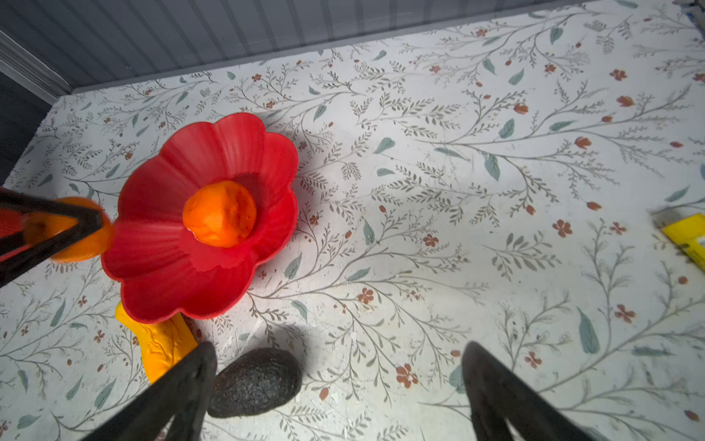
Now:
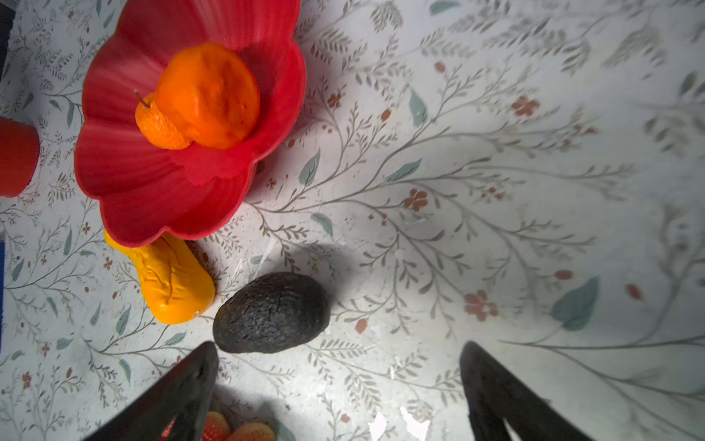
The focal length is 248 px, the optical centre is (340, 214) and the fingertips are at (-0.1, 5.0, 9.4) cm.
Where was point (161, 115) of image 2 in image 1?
[190, 226]
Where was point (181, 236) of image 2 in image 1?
[193, 316]
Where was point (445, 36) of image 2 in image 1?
[385, 190]
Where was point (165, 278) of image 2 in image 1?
[168, 351]
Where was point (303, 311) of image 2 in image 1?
[283, 378]
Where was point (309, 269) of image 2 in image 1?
[287, 345]
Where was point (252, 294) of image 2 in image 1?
[245, 365]
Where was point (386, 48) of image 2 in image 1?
[350, 191]
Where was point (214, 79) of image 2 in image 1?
[232, 203]
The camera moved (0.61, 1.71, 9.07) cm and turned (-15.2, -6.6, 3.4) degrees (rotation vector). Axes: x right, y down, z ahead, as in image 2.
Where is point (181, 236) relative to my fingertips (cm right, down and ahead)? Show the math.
In image 1: (193, 316)
Lens distortion: small
Corrected for the turn = (193, 316) rotated by (15.2, 6.6, -3.4) degrees = (241, 248)
Disparity in x = 241 - 181 = 60 px
Pixels from centre = 241 - 340 = -99 px
Depth = (focal length * move right - pixels from centre * move ahead) / disparity = (248 * 0.61 - (-99) * 9.07) / 60 = (151.28 - (-897.93)) / 60 = 1049.21 / 60 = 17.5 cm
Right of the camera: about -11.2 cm
Down from the camera: about 1.4 cm
Offset = (right, down, depth) - fingertips = (-11.2, 1.4, 17.5) - (-0.1, 5.0, 9.4) = (-11.1, -3.6, 8.1) cm
Is that point where the fingertips would close? no
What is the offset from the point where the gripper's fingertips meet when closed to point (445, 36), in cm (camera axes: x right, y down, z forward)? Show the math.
In image 1: (385, 190)
Lens distortion: small, but non-square pixels can throw off triangulation
Estimated depth: about 18.9 cm
Right of the camera: about 8.1 cm
Down from the camera: about -12.8 cm
Offset = (right, down, depth) - fingertips = (8.1, -12.8, 18.9) - (-0.1, 5.0, 9.4) = (8.2, -17.8, 9.5) cm
Is that point where the fingertips would close? no
